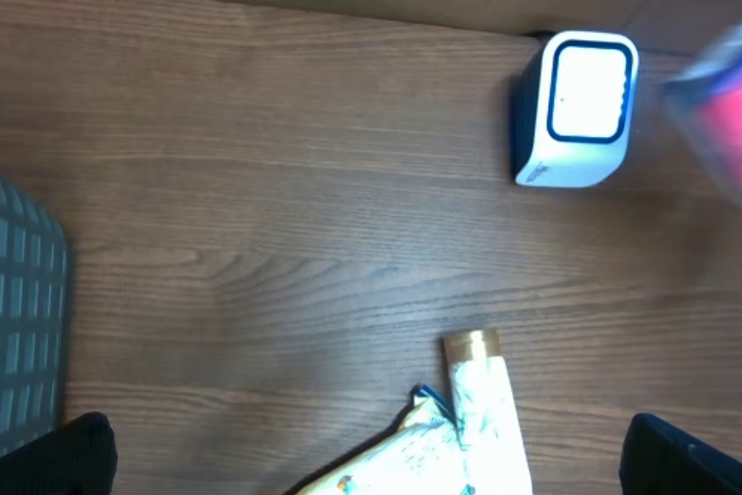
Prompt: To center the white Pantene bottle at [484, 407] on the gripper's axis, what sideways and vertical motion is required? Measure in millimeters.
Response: Right 105 millimeters / down 211 millimeters.

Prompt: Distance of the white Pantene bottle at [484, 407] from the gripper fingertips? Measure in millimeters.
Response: 339 millimeters.

